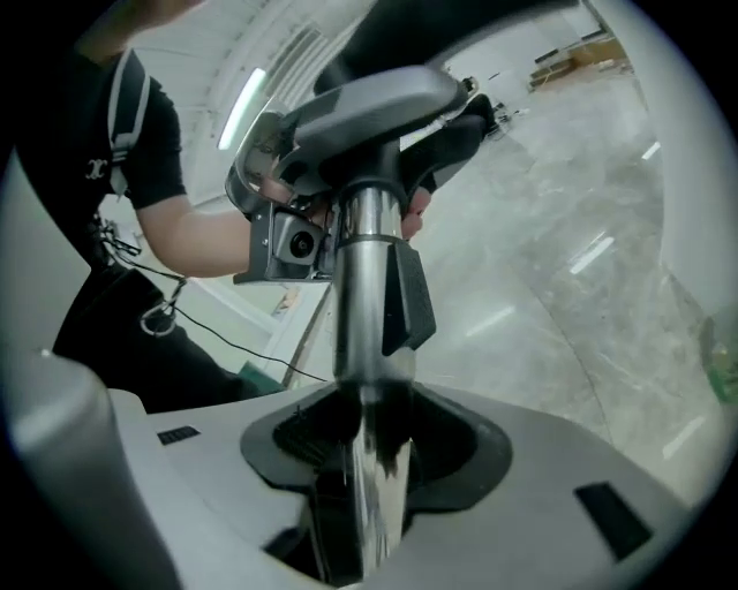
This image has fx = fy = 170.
Find the distance between the surface at (x=293, y=341) and the camera.
Answer:
212.9 cm
I'd like to know the distance between the surface at (x=384, y=258) and the surface at (x=388, y=257).
Answer:
0.2 cm
The surface at (x=388, y=257) is how far from the camera?
Answer:
9.5 cm
From the camera's viewpoint, is the surface at (x=384, y=258) closer in than the surface at (x=486, y=348)?
Answer:
Yes
the surface at (x=532, y=261) or the surface at (x=472, y=246) nearer to camera
Answer:
The surface at (x=532, y=261)
